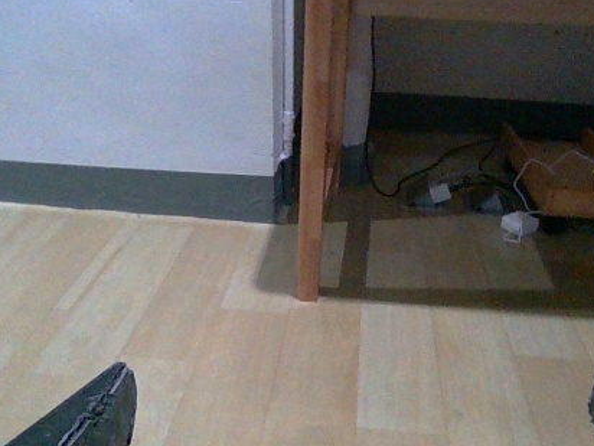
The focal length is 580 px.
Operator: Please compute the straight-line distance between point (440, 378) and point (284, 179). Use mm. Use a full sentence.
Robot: Measured point to point, point (440, 378) and point (284, 179) are 557 mm apart.
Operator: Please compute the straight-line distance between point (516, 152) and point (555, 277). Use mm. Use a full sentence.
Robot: Measured point to point, point (516, 152) and point (555, 277) are 528 mm apart.
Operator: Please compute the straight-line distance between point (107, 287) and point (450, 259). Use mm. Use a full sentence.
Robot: Measured point to point, point (107, 287) and point (450, 259) are 666 mm apart.
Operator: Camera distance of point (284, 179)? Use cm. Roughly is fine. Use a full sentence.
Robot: The depth of point (284, 179) is 123 cm.
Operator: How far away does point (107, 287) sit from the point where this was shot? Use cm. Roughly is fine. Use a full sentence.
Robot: Measured from the camera, point (107, 287) is 103 cm away.
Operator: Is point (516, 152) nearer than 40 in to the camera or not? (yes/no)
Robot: No
